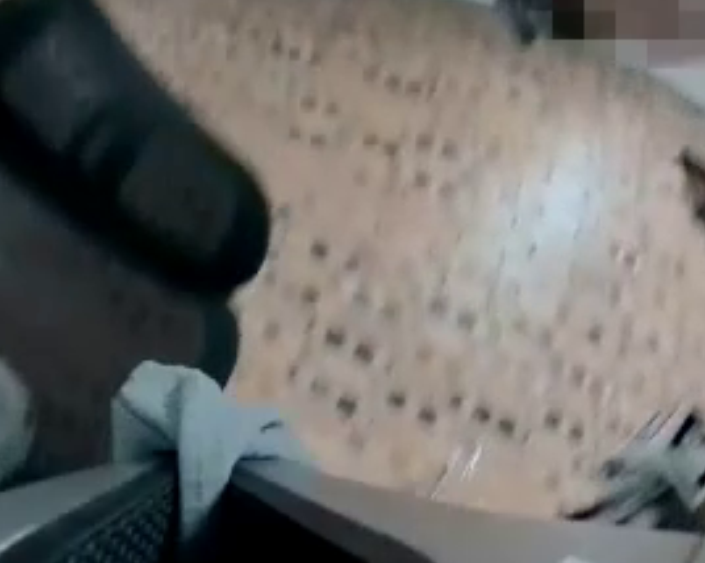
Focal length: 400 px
1. Tell me how far into the scene the point at (435, 427) sits, measured from the camera. Answer in a sentence.
The point at (435, 427) sits about 93.8 centimetres away.
2. How far away does the point at (295, 51) sit from the point where this was shot? Answer in a sentence.
I'd estimate 124.7 centimetres.
3. Compute the depth of the point at (343, 40) in camera coordinates. Tell me briefly.
Around 127.5 centimetres.
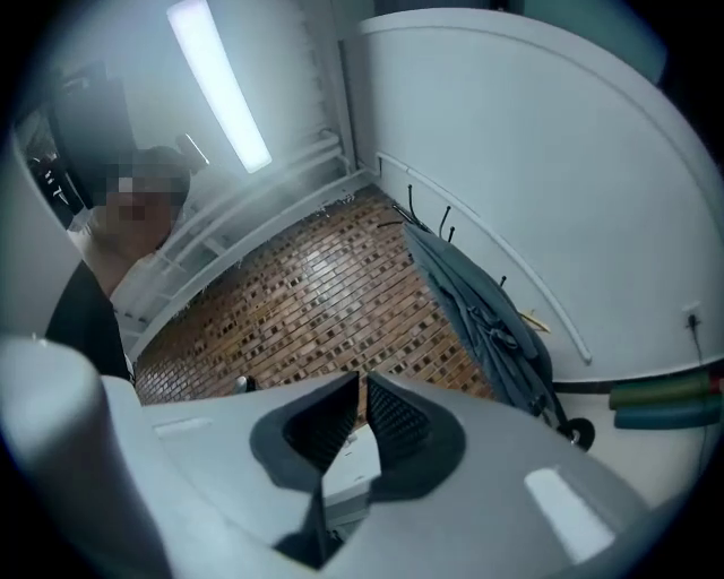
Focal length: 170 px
4. Tell me how far into the scene the point at (444, 174) sits, measured from the camera. Answer in a sentence.
The point at (444, 174) sits about 87.3 centimetres away.
5. How far away does the point at (422, 347) sit from the point where this was shot? Answer in a sentence.
I'd estimate 100.1 centimetres.
6. Compute the depth of the point at (256, 368) in camera coordinates. Tell me briefly.
Around 101.2 centimetres.
